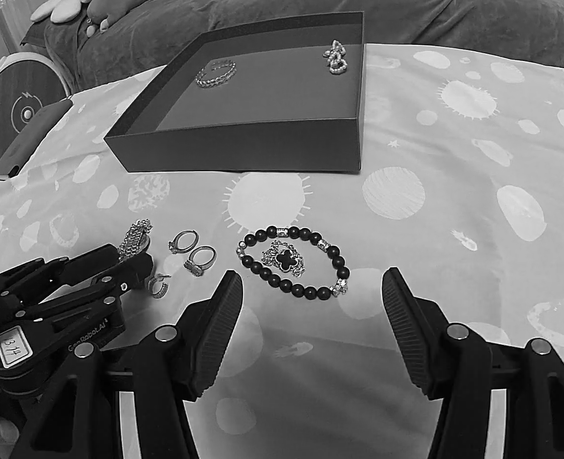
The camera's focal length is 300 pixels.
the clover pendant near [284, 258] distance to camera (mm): 192
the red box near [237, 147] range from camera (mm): 222
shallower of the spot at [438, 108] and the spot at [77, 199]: spot at [438, 108]
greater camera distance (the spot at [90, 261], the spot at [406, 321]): spot at [90, 261]
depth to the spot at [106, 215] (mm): 260
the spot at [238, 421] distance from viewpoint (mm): 146
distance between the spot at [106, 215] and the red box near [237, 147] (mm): 153
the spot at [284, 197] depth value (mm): 225
